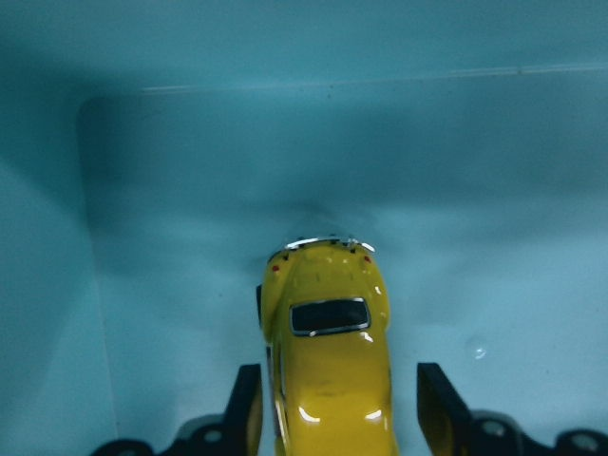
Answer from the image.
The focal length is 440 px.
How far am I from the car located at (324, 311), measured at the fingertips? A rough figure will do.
around 3 cm
